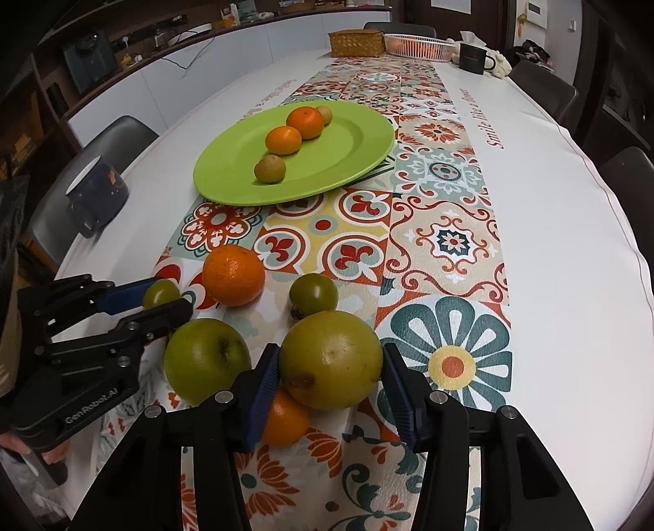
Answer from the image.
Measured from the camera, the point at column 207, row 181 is 21.4 centimetres away.
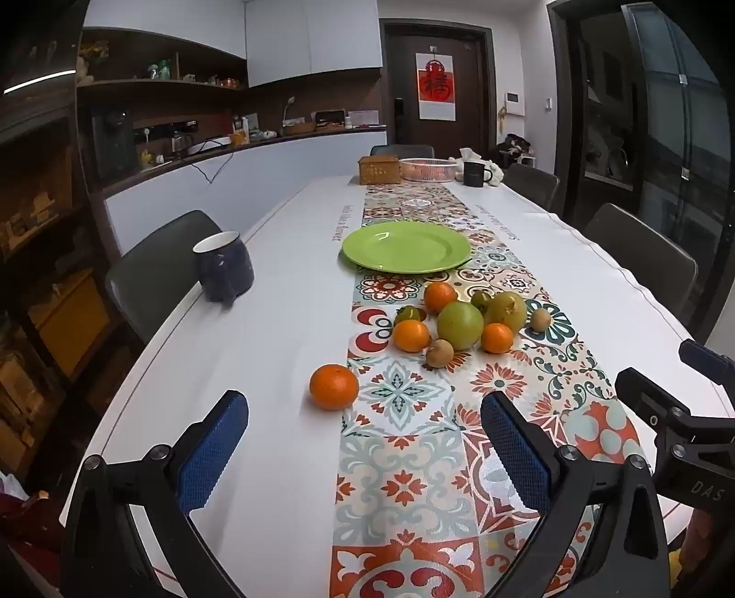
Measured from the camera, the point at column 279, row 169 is 191.3 centimetres away.
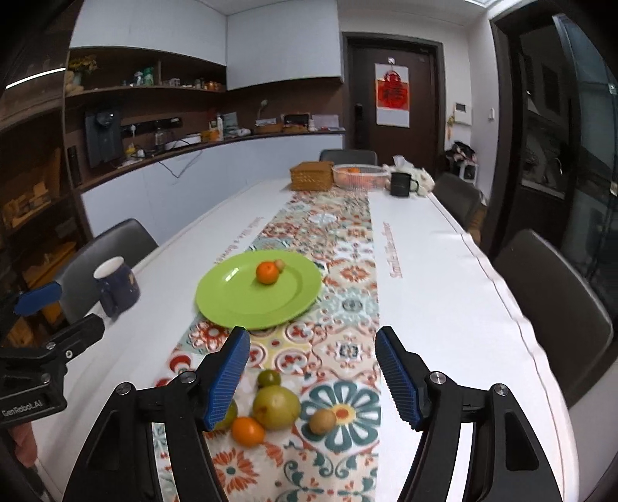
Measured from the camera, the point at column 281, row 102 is 185.0 centimetres away.
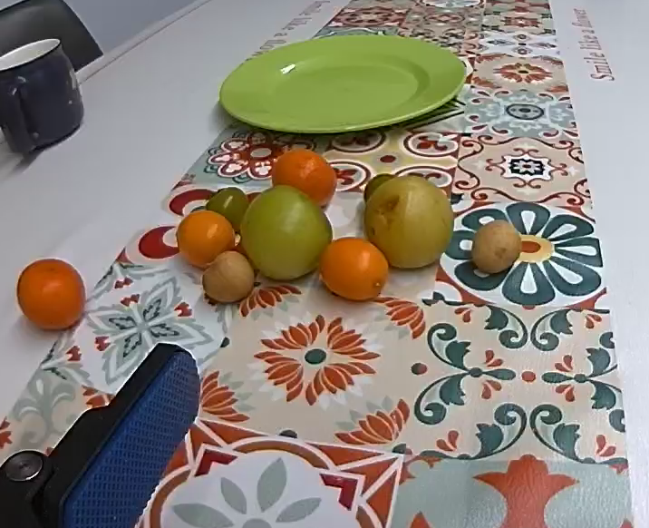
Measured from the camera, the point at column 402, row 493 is 20.4 centimetres away.
